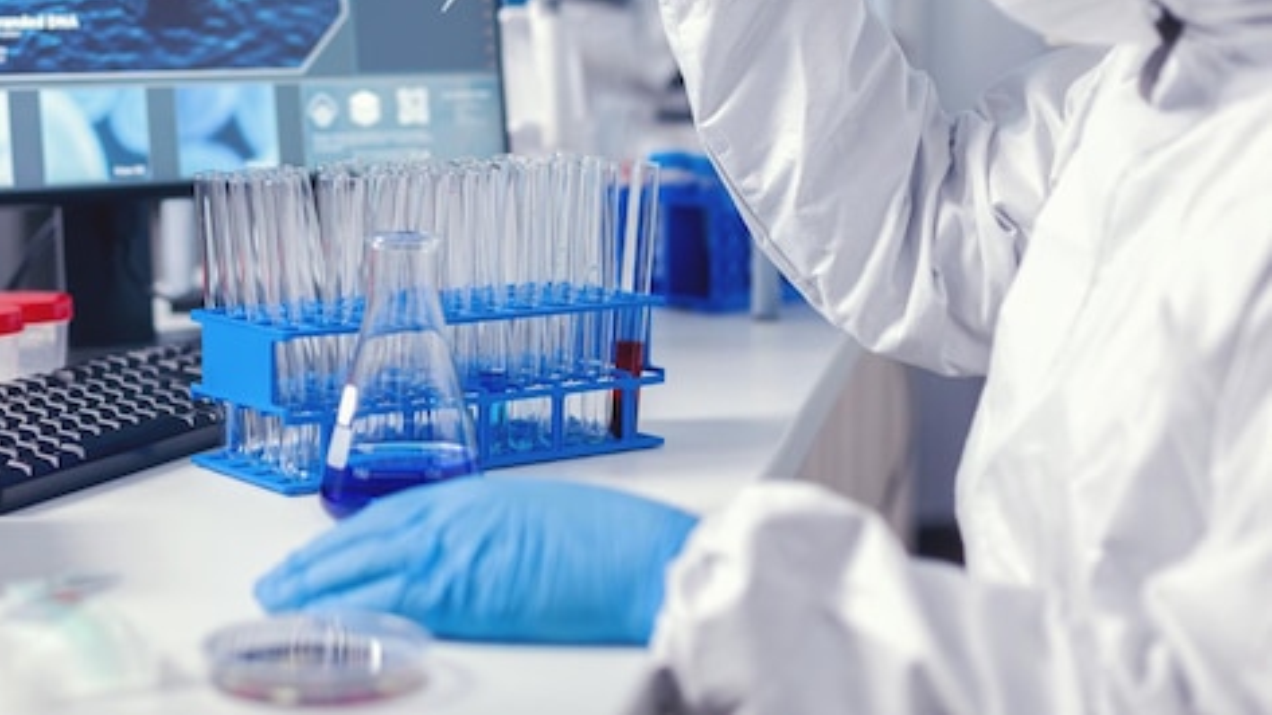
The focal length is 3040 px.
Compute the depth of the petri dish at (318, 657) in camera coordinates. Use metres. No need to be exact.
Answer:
Approximately 1.31m.
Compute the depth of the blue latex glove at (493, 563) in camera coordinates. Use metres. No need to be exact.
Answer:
Approximately 1.36m.
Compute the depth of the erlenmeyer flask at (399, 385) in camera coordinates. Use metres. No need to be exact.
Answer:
Approximately 1.54m.
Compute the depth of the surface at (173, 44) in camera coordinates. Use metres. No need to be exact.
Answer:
Approximately 1.98m.
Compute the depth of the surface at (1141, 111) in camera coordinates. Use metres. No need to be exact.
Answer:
Approximately 1.55m.
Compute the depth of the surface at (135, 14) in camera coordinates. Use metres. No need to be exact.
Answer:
Approximately 1.97m.
